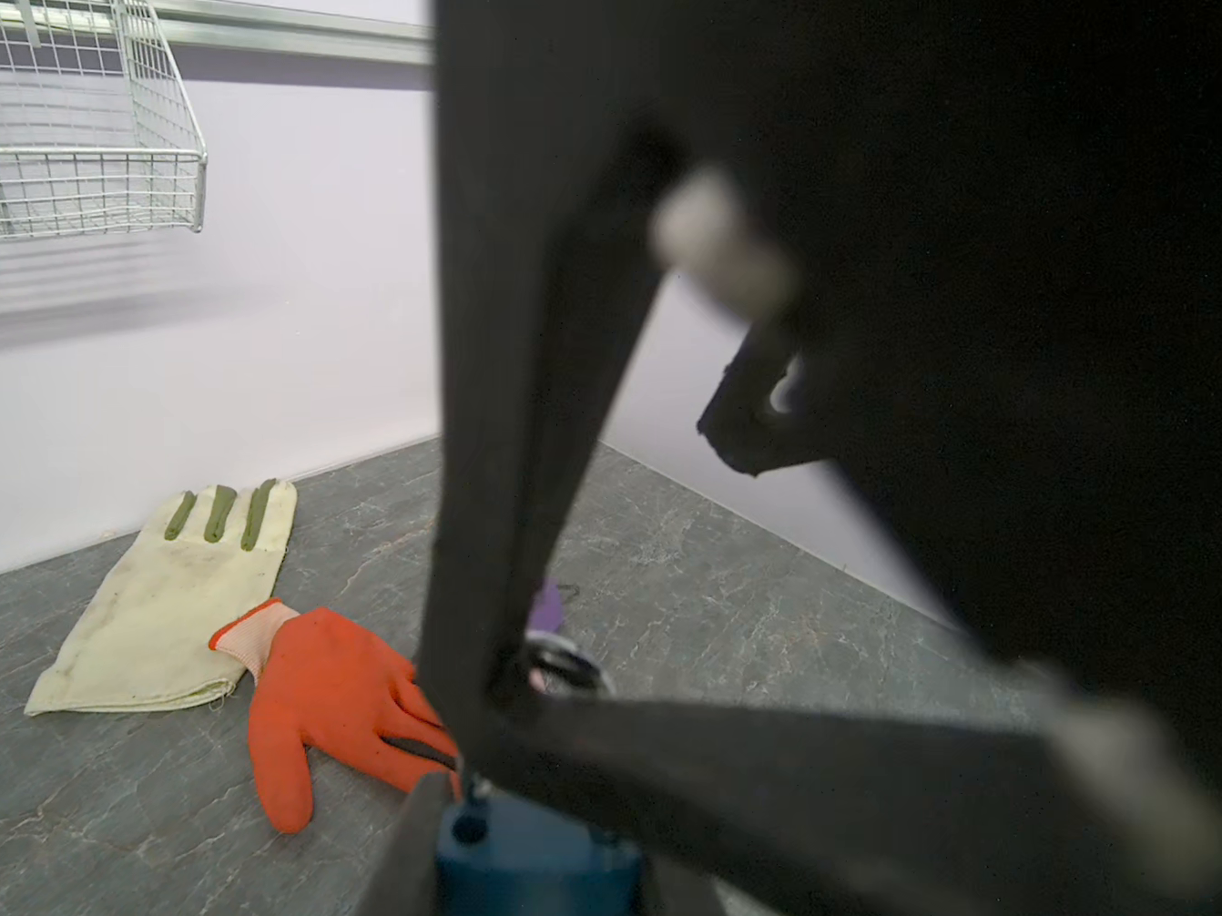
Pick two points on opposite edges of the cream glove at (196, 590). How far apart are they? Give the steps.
Actual size ≈ 22.9 cm
Edges: (117, 711), (270, 480)
Size in the image = √((270 - 117)² + (711 - 480)²) = 277 px
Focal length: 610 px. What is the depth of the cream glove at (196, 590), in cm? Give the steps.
Depth = focal length × actual size / size in the image = 610 × 22.9 / 277 = 50.4 cm
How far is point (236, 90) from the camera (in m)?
0.531
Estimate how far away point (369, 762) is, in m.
0.357
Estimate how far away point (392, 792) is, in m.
0.355
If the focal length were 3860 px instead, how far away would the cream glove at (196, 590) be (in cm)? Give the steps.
Depth = focal length × actual size / size in the image = 3860 × 22.9 / 277 = 319.1 cm
